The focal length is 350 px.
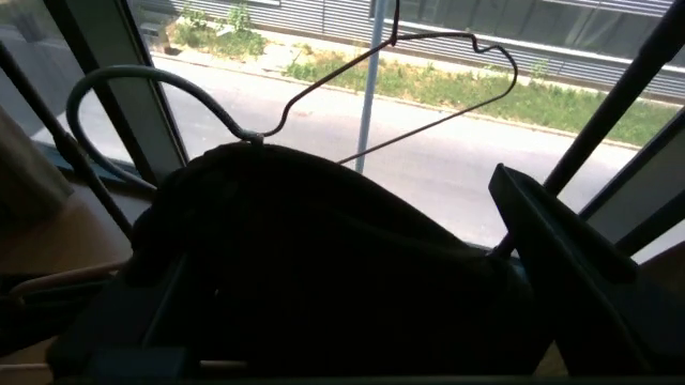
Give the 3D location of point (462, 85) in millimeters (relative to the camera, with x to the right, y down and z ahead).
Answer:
(327, -290, 913)

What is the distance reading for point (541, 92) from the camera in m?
0.873

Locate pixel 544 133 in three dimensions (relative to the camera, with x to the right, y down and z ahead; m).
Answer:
(0.571, -0.171, 0.956)

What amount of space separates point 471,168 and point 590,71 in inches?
16.18

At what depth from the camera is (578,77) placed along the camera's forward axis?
0.821 m

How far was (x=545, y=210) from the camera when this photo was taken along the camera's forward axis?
112 millimetres

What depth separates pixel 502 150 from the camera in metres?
1.034

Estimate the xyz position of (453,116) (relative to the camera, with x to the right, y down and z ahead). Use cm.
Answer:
(32.7, -22.5, 99.2)

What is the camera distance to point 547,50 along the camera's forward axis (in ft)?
2.604

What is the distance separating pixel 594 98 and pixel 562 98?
0.071 m

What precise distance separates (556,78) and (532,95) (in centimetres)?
6.4

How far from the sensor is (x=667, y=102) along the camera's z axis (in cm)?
83.7

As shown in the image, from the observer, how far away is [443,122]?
1018mm

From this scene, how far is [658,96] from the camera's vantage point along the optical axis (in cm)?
83.3

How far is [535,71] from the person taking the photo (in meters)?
0.835
